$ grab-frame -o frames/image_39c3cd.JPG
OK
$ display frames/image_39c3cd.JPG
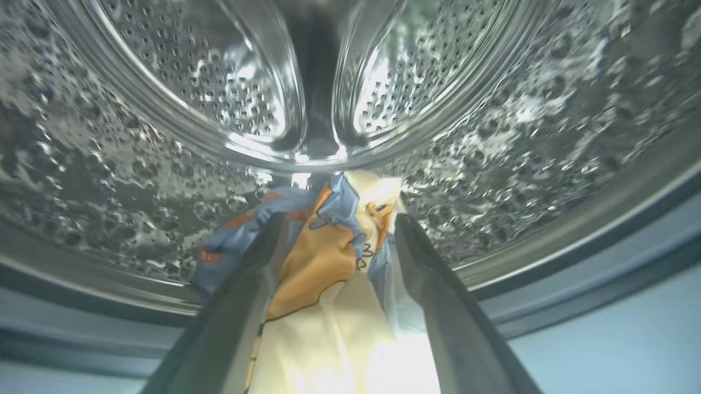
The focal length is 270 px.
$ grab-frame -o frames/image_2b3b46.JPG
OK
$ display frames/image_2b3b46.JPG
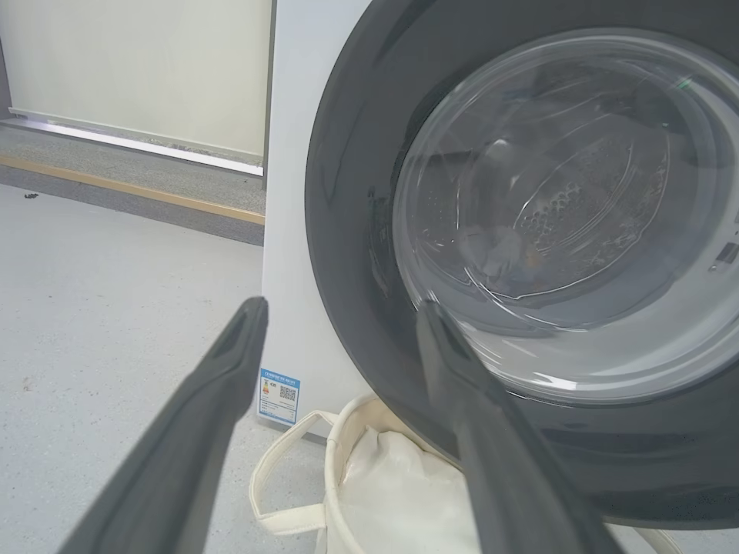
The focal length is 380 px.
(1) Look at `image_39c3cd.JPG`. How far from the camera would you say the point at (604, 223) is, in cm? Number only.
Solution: 10.4
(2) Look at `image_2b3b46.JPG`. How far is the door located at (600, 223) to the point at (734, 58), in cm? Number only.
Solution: 16.6
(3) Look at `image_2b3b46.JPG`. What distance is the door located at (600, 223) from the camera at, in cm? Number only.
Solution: 39.5
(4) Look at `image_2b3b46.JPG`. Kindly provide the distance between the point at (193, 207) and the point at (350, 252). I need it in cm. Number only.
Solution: 74.0
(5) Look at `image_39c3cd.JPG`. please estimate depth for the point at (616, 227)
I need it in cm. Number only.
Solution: 10.0
